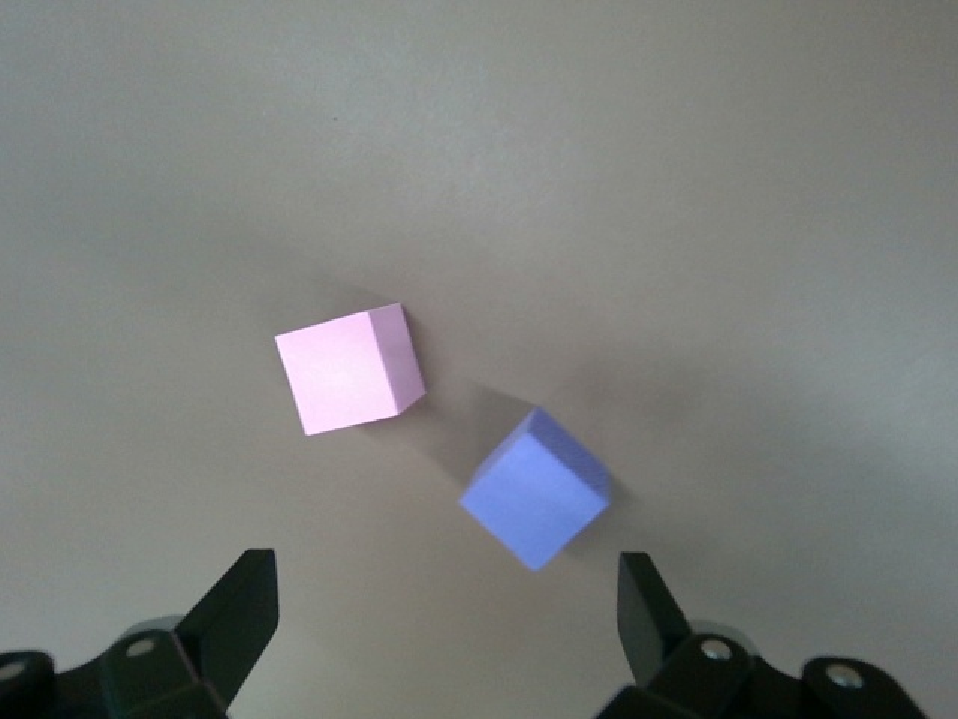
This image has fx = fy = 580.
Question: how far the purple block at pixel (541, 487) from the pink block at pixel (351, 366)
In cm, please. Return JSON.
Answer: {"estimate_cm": 12.6}

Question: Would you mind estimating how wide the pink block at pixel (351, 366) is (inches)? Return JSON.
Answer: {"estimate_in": 3.0}

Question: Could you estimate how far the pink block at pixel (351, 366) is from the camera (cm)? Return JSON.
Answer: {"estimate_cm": 32.7}

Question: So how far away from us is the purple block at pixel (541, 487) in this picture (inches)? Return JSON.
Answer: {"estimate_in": 12.6}

